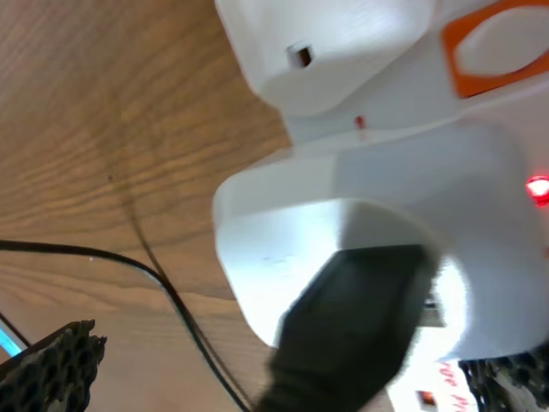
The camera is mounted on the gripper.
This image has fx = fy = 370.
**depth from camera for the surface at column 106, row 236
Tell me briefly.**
That's 22.9 cm.

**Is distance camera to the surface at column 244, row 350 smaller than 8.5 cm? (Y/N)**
N

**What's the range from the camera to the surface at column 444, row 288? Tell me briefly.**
The camera is 6.2 cm from the surface at column 444, row 288.

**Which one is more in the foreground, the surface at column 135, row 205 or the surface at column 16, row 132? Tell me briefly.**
The surface at column 135, row 205 is closest.

